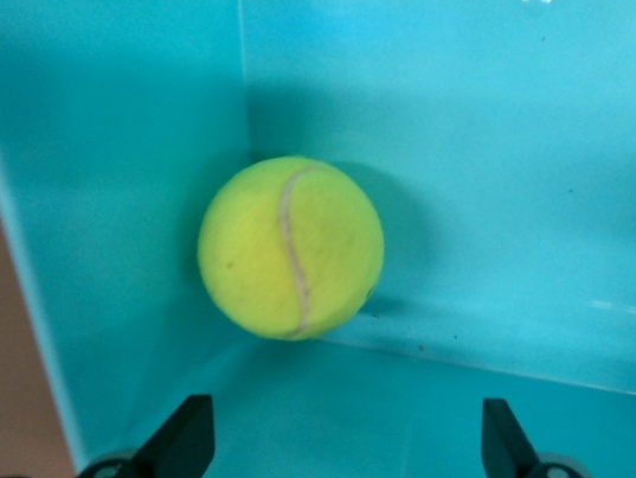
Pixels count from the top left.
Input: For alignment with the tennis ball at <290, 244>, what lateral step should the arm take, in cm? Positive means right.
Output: -1.8
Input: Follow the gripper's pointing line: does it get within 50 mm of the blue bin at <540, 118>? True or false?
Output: false
